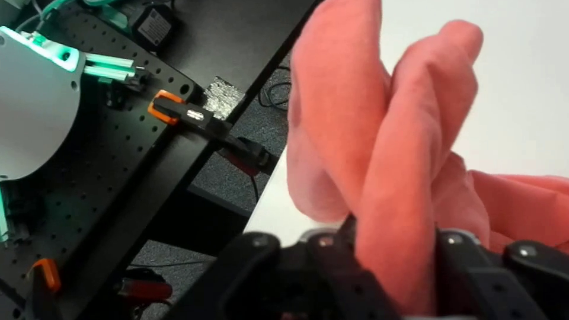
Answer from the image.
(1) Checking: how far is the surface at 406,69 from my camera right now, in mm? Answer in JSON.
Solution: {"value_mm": 143}
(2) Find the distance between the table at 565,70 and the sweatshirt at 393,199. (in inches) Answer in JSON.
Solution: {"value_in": 10.6}
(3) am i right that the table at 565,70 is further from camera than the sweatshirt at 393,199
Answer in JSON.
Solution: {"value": true}
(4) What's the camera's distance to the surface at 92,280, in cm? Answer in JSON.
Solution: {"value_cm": 43.4}
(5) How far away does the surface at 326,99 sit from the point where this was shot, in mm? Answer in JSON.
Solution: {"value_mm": 144}
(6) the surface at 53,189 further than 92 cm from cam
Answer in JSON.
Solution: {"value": false}
